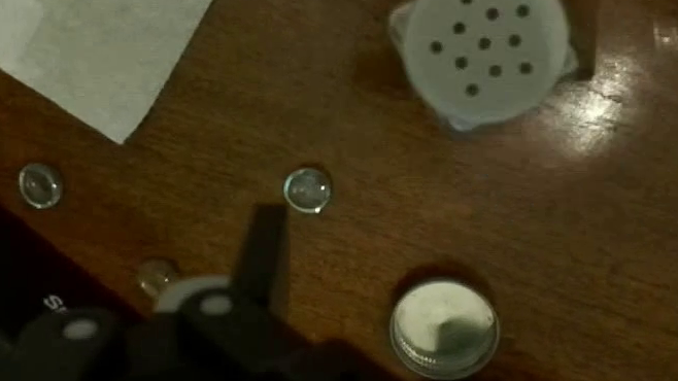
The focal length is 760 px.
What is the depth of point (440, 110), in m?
0.194
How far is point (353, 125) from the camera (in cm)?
29.5
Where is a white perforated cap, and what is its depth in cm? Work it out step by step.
Position in the image: (488, 58)
Edge pixels: (407, 69), (565, 12)
Apparent size = √((565 - 407)² + (69 - 12)²) = 168 px
True size ≈ 4.1 cm
Depth = focal length × true size / apparent size = 760 × 4.1 / 168 = 18.5 cm
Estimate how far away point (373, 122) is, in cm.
29.4
